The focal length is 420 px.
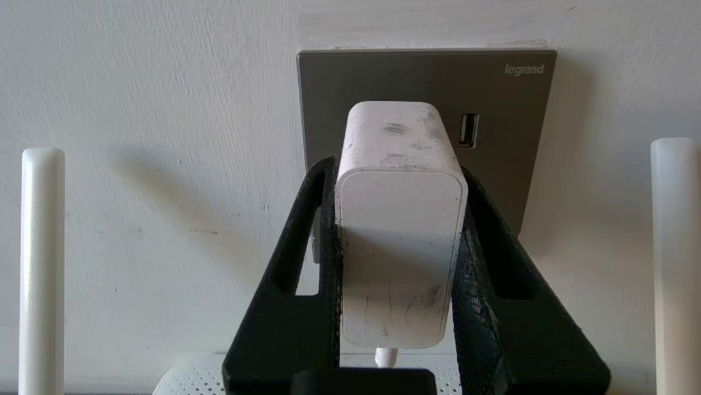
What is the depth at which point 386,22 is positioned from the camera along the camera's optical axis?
0.135 meters

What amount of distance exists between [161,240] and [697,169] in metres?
0.208

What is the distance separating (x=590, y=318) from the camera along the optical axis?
0.620 ft

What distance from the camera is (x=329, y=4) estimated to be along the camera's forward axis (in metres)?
0.134

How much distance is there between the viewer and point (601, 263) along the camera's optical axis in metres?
0.176

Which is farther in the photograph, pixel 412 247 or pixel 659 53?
pixel 659 53

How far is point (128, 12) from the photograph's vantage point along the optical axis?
14.0 centimetres

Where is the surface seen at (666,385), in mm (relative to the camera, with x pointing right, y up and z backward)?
(107, -63, -139)

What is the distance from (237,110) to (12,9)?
82 mm

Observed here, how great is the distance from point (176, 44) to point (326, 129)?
6.0 centimetres

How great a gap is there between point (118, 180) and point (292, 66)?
8.9 centimetres

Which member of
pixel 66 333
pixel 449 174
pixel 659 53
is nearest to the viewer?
pixel 449 174

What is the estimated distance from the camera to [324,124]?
0.476 ft

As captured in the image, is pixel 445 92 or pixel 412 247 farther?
pixel 445 92

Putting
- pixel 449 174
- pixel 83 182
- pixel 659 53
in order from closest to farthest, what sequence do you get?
pixel 449 174 < pixel 659 53 < pixel 83 182

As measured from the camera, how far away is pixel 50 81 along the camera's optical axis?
153 mm

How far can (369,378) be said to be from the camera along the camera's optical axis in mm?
62

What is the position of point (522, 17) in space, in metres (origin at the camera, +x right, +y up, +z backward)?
(0.055, 0.058, -0.132)

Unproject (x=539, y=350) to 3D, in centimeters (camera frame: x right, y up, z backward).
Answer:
(3.1, -2.5, -6.8)

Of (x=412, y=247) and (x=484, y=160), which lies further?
(x=484, y=160)

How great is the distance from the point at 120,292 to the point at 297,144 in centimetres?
11.9

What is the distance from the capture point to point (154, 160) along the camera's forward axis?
16.6cm

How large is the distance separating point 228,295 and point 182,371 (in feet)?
0.159
